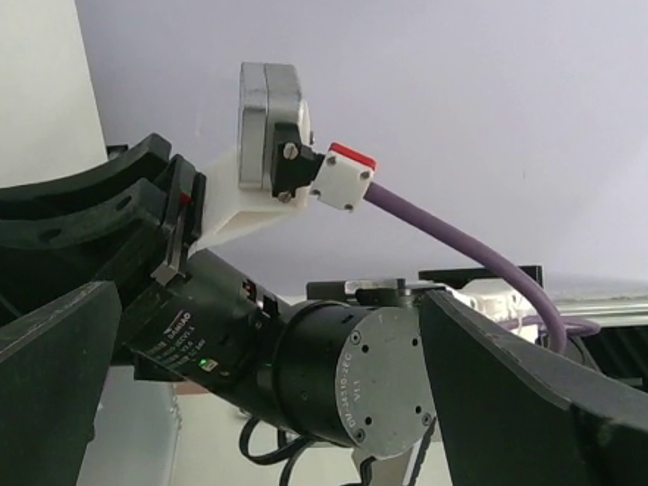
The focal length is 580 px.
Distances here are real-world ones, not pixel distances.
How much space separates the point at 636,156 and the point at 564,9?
9.62 inches

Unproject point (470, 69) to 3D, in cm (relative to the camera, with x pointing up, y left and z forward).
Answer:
(21.7, -18.3, 73.0)

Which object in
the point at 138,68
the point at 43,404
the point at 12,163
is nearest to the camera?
the point at 43,404

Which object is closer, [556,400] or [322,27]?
[556,400]

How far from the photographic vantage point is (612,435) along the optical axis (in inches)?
2.58

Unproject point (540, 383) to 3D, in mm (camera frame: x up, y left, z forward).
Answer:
(-21, -32, 88)

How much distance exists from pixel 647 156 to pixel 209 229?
78.8 cm

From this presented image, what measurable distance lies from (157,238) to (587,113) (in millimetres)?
724

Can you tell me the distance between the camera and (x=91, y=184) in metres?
0.231

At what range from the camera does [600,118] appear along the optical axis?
785mm

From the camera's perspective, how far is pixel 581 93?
0.763 meters

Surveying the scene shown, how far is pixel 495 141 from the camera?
0.786m

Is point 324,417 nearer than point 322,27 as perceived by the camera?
Yes

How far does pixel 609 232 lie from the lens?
880 millimetres

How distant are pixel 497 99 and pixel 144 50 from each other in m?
0.445

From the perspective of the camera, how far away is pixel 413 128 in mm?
762

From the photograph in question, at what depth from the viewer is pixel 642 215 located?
34.25 inches

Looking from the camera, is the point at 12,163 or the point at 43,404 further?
the point at 12,163

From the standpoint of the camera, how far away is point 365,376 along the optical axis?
22.1 centimetres

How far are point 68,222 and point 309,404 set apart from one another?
116mm

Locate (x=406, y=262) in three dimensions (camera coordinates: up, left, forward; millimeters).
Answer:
(-28, -121, 874)

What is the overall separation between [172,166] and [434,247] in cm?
66.9

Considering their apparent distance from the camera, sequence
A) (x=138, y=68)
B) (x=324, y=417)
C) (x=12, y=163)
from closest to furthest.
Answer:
(x=324, y=417) → (x=12, y=163) → (x=138, y=68)
